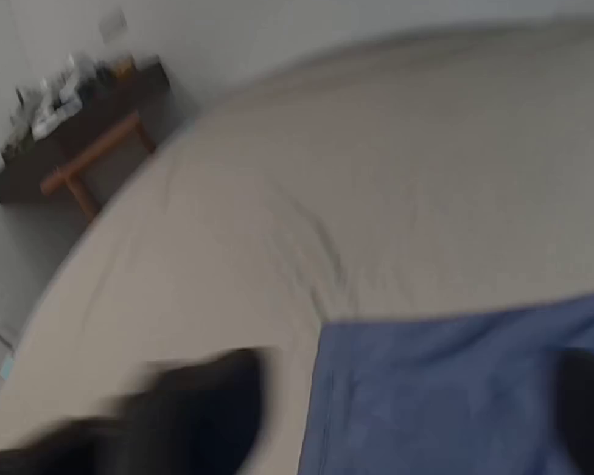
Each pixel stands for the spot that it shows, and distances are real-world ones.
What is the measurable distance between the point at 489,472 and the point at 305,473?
0.128 meters

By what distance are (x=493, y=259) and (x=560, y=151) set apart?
20.5 centimetres

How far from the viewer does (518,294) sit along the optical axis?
0.796 feet

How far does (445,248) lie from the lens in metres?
0.313

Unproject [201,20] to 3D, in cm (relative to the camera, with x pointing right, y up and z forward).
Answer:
(-42.3, 79.4, 114.9)

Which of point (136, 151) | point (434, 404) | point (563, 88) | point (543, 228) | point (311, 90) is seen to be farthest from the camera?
point (136, 151)

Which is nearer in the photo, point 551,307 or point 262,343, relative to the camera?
point 551,307

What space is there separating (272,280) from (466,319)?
21.0 centimetres

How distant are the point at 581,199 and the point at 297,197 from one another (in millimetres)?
364

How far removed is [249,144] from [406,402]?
1.993ft

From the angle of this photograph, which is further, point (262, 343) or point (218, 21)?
point (218, 21)

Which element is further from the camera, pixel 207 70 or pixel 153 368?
pixel 207 70

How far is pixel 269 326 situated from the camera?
1.115ft

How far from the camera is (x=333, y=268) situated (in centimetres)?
35.9

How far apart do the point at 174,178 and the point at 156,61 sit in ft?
2.936

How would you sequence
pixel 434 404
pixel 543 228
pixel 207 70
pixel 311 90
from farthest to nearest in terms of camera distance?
pixel 207 70 > pixel 311 90 > pixel 543 228 > pixel 434 404

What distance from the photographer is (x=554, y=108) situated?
15.63 inches

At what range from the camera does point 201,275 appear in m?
0.448

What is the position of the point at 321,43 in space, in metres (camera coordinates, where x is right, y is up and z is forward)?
(0.052, 0.678, 1.097)

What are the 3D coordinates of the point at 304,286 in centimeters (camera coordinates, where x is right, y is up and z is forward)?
(0.7, -5.0, 35.8)

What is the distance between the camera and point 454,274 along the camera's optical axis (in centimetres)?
28.7

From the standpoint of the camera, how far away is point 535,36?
0.652 meters

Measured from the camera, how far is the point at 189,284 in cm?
44.4
